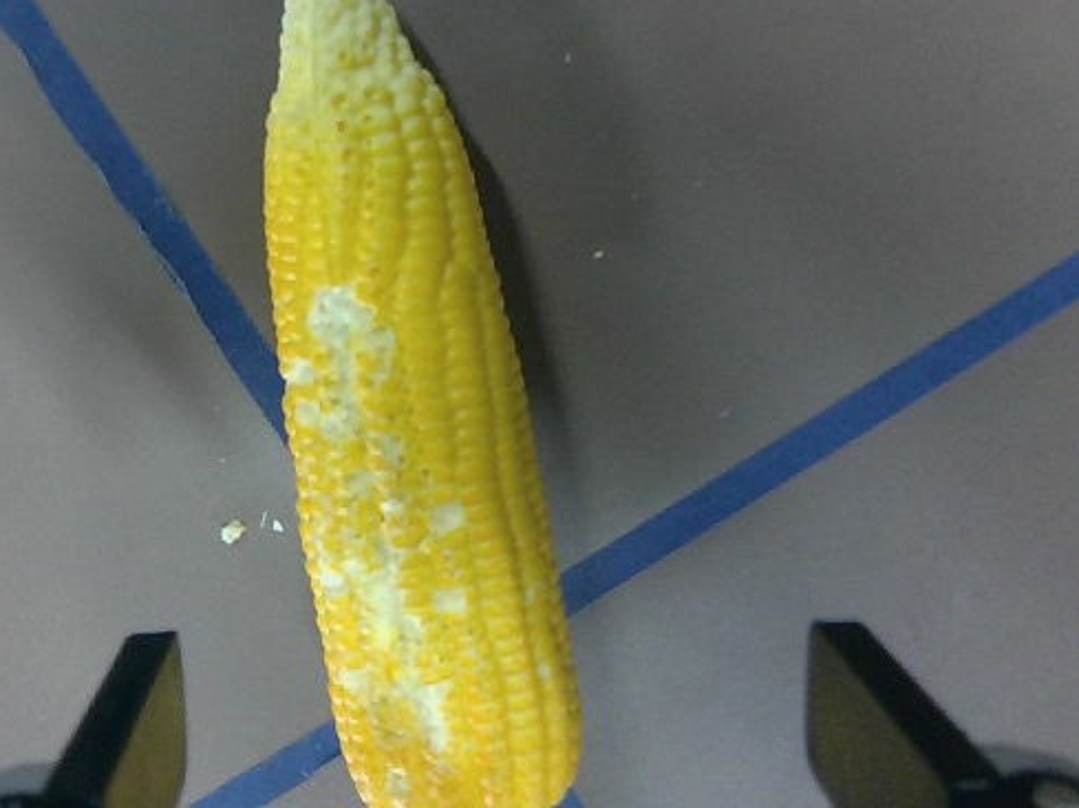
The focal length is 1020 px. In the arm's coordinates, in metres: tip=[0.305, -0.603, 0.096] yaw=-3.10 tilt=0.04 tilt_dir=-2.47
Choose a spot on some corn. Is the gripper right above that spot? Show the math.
Corn: at (424, 519)
Going straight down, the gripper lands at: (467, 567)
Offset right in the picture ≈ -0.008 m
Offset up in the picture ≈ 0.009 m
Picture right, in the arm's axes = (cos(yaw), sin(yaw)) = (cos(-3.10), sin(-3.10)) = (-0.999, -0.042)
Picture up, in the arm's axes = (-sin(yaw), cos(yaw)) = (0.042, -0.999)
Move = offset right * picture right + offset up * picture up = -0.008 * (-0.999, -0.042) + 0.009 * (0.042, -0.999) = (0.008, -0.009) m
Target = tip + move = (0.305, -0.603) + (0.008, -0.009) = (0.313, -0.612) m
Length of the move = sqrt(0.008^2 + (-0.009)^2) = 0.012 m
Lined up (within 0.02 m)? 0.012 < 0.02, so yes
